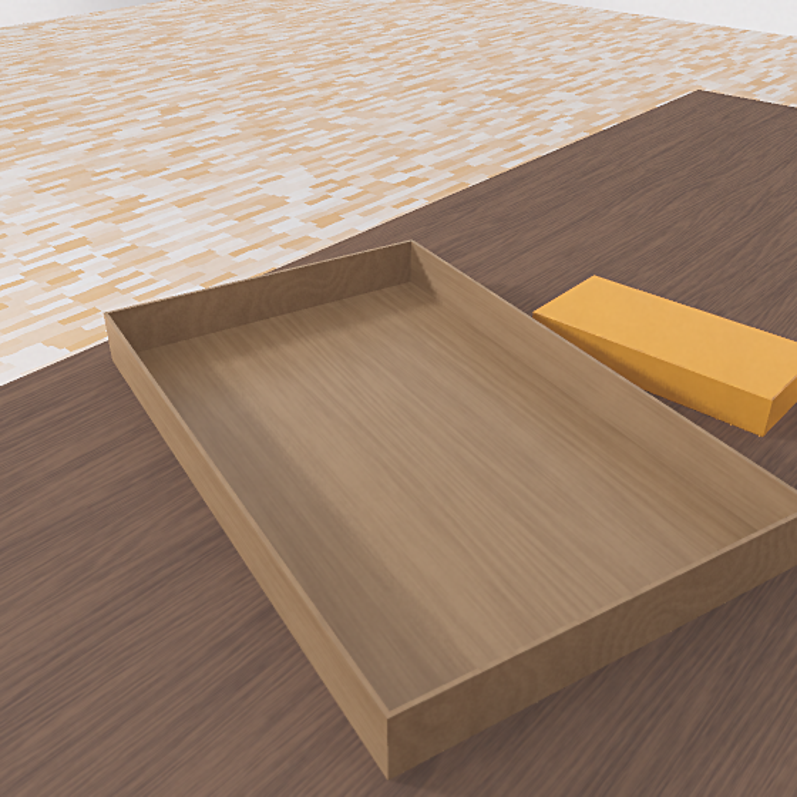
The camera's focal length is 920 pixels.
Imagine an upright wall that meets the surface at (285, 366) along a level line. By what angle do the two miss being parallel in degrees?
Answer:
90°
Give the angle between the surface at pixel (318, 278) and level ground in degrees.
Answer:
90°
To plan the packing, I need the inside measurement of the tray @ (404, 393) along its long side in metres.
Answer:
0.34 meters
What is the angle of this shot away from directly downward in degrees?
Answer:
57°
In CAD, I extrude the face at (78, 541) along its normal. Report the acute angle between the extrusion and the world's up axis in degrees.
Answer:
0°
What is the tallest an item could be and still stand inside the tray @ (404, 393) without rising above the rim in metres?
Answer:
0.03 meters
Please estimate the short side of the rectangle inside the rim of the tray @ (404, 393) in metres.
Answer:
0.21 meters
